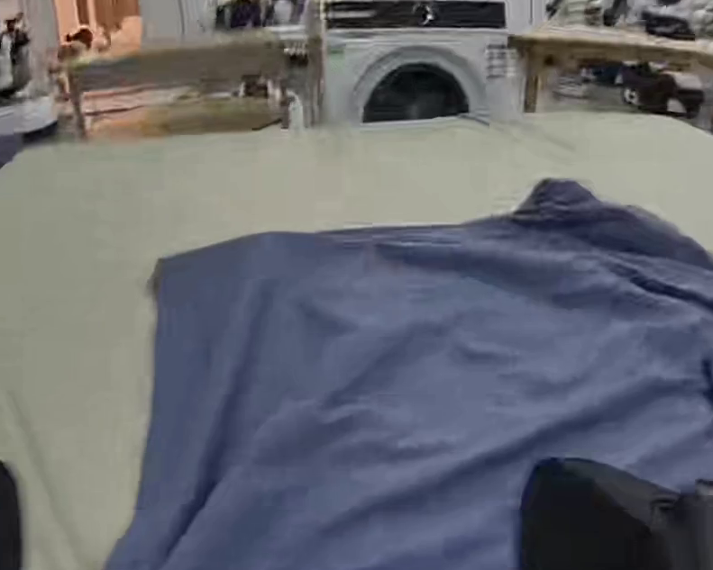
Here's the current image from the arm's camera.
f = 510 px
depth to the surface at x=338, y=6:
1.313 meters
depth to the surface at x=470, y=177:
0.777 meters
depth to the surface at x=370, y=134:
1.010 meters
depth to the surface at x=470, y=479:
0.305 meters
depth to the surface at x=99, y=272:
0.514 meters
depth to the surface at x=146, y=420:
0.342 meters
